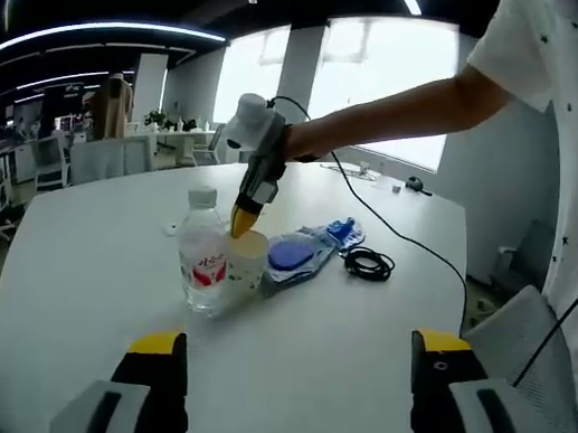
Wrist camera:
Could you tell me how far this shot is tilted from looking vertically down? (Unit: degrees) 68°
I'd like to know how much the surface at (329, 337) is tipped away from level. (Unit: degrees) 0°
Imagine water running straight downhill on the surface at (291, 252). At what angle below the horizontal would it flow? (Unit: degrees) 2°
